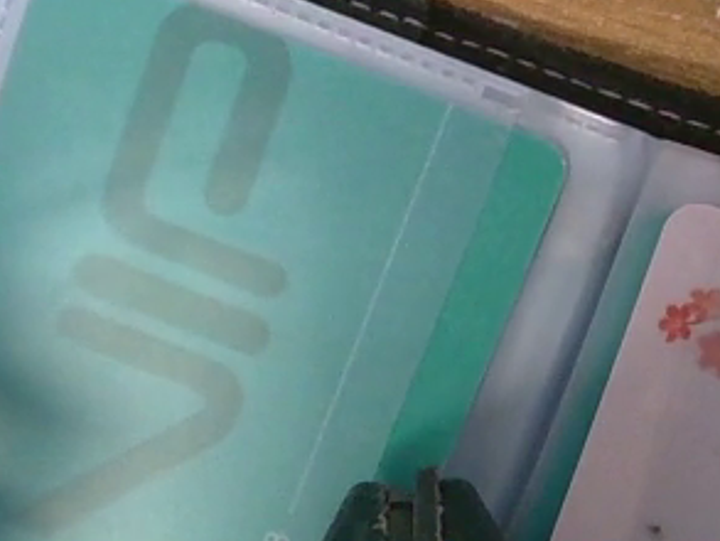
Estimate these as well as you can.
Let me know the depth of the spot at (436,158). around 8.9 centimeters
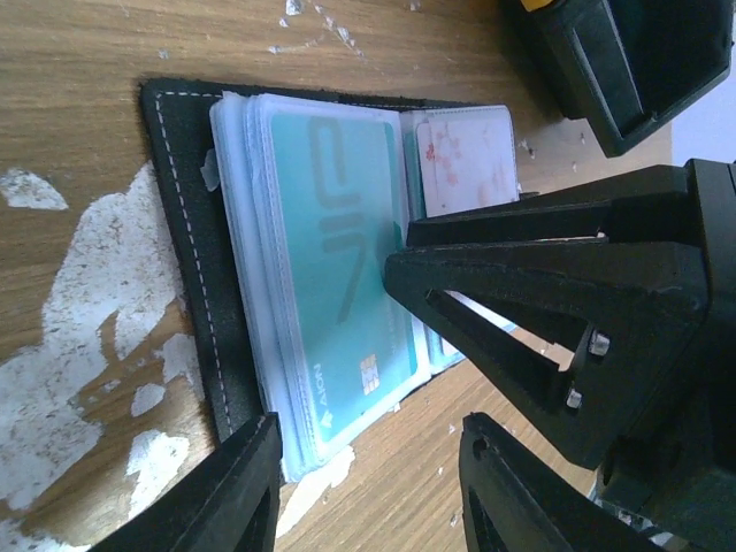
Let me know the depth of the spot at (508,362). around 13.1 centimeters
